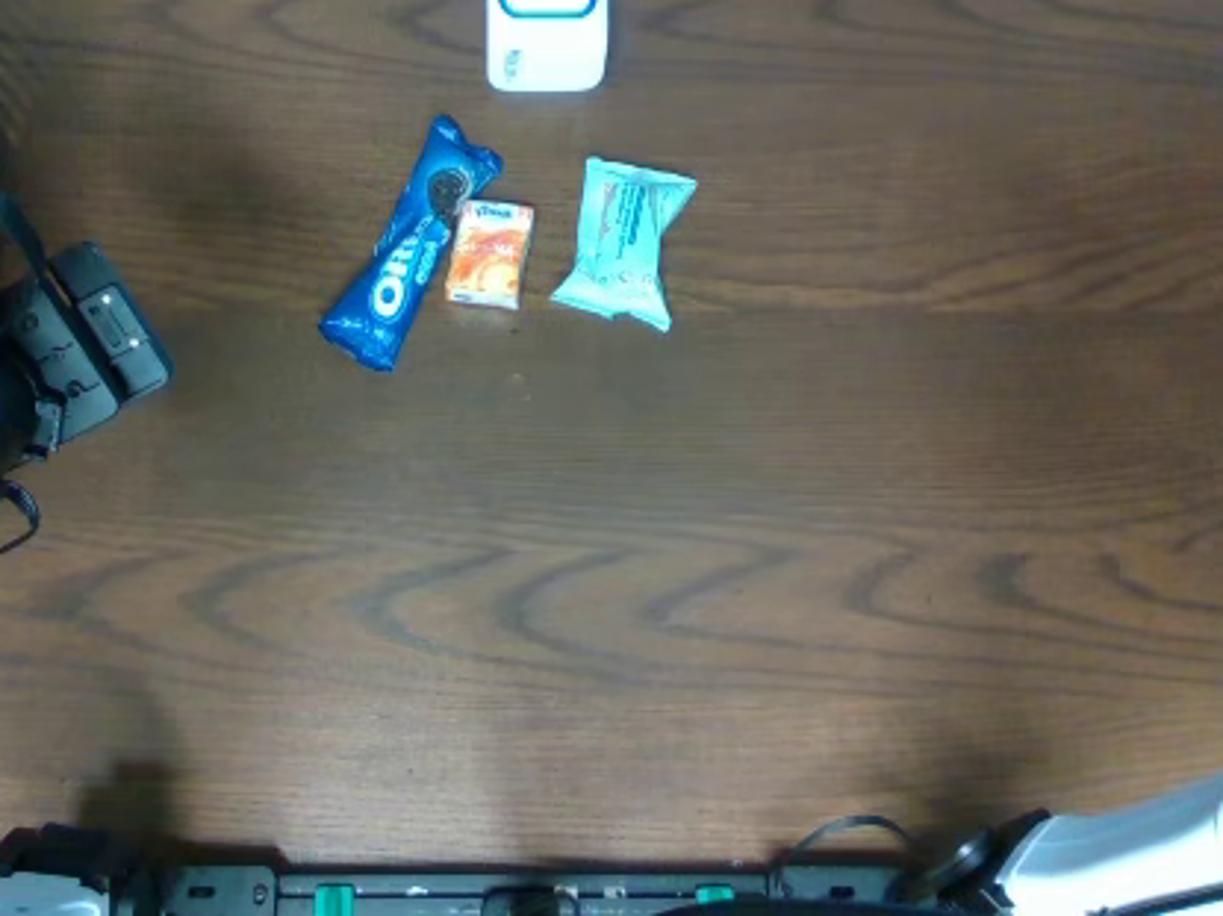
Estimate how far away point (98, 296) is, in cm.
54.9
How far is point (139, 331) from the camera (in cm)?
55.3
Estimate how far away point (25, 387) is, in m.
0.518
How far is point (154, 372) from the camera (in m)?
0.558
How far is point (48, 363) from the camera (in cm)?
53.5
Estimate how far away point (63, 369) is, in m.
0.536
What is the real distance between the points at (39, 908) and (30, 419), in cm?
26.8
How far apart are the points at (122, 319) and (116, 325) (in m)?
0.004
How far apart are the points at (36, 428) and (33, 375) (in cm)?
2.2
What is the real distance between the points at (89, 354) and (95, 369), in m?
0.006
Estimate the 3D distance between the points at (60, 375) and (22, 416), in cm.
3.2
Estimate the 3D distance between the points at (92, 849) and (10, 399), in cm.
31.3
